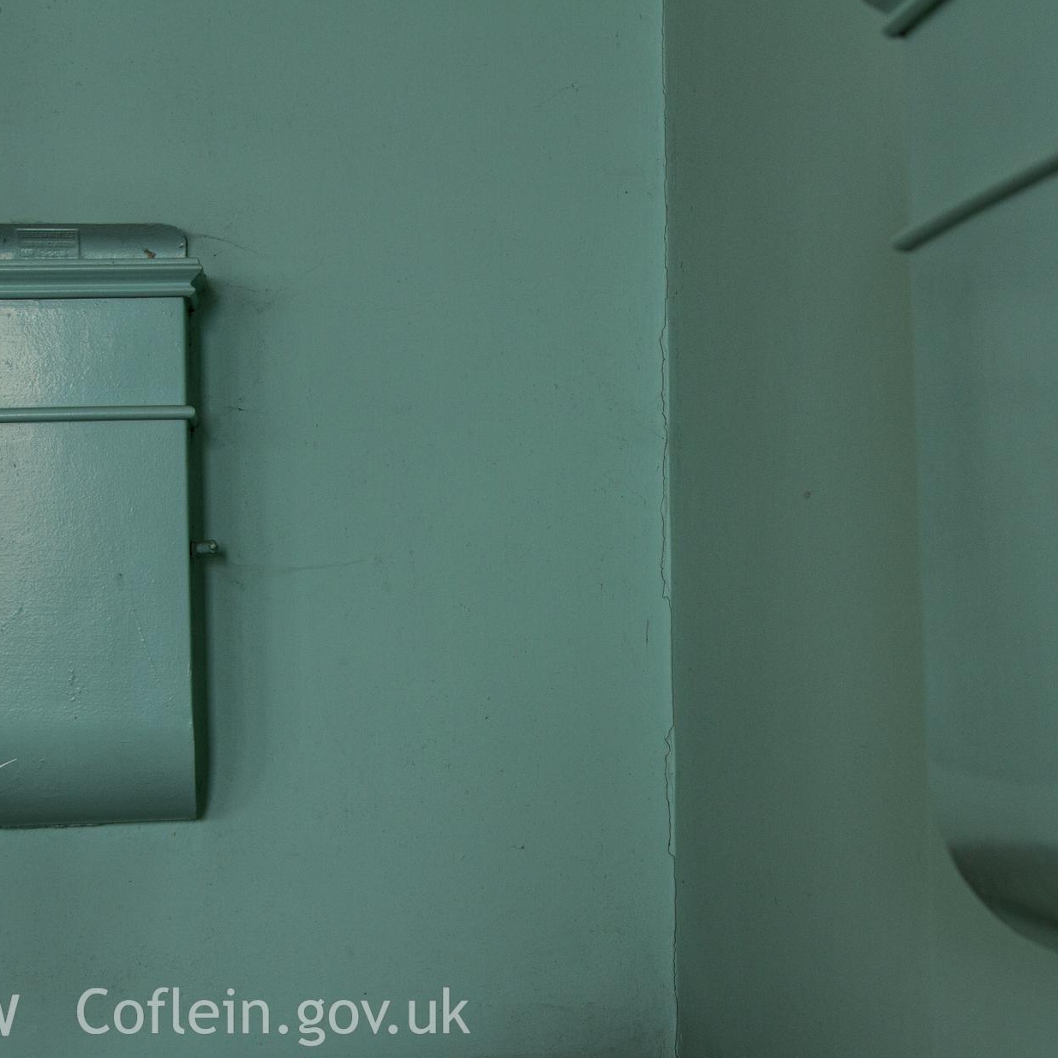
Q1. From the camera, how far is the green painted ventilation box near (46, 516)? No need to be exact.
A1. 1.6 metres

